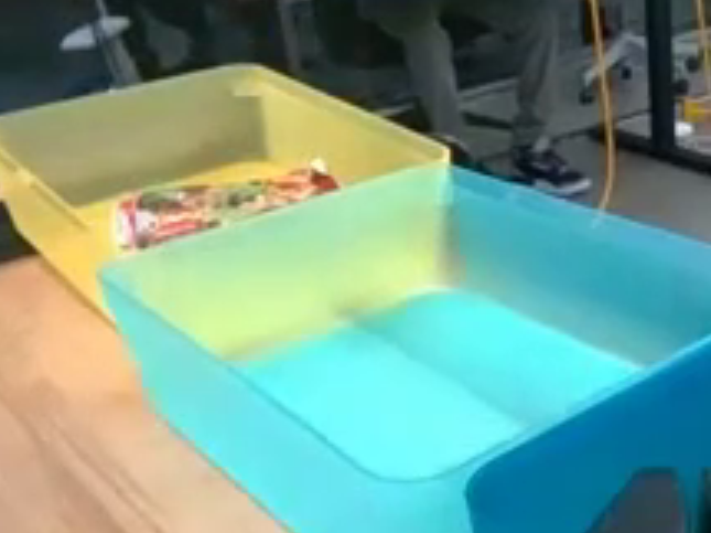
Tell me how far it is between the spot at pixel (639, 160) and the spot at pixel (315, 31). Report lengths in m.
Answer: 1.32 m
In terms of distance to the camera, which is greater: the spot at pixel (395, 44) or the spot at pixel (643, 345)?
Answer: The spot at pixel (395, 44)
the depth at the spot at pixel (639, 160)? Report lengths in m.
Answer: 3.34 m
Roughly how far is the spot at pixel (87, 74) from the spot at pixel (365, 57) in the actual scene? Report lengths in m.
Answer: 0.60 m
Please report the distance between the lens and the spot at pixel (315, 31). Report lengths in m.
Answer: 2.48 m
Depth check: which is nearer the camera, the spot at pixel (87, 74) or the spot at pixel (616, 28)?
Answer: The spot at pixel (87, 74)
